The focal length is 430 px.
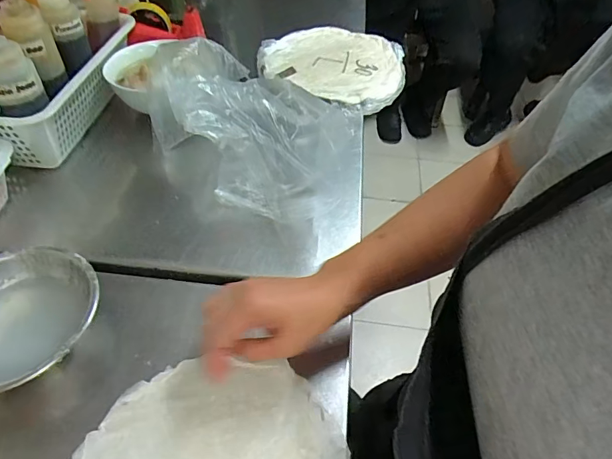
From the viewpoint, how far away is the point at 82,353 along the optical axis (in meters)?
0.433

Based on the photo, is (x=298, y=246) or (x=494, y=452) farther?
(x=298, y=246)

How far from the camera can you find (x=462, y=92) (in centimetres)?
205.9

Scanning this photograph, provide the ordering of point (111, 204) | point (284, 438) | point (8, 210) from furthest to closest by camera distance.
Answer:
1. point (111, 204)
2. point (8, 210)
3. point (284, 438)

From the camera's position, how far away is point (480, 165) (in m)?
0.402

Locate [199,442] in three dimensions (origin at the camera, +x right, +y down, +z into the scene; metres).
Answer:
(-0.093, 0.186, 0.367)

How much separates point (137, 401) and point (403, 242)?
0.285 m

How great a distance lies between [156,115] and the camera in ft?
2.069

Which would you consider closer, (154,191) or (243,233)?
(243,233)

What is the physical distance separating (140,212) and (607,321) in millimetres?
607

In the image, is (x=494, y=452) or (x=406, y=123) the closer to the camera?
(x=494, y=452)

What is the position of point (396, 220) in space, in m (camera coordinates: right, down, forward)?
(0.085, -0.009, 0.403)

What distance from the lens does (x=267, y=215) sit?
544 mm

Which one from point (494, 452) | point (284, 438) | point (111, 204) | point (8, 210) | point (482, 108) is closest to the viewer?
point (494, 452)

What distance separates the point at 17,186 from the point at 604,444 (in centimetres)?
72.6

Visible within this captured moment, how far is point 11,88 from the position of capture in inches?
20.57

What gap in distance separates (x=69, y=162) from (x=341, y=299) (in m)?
0.493

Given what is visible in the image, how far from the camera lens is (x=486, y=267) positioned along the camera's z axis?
238mm

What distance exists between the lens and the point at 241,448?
36.6 cm

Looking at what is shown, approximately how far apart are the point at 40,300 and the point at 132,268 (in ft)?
0.326

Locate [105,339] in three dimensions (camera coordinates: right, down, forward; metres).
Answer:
(-0.206, 0.113, 0.430)

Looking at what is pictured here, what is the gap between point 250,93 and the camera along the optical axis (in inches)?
22.49

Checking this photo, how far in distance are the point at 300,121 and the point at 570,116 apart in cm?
35.9
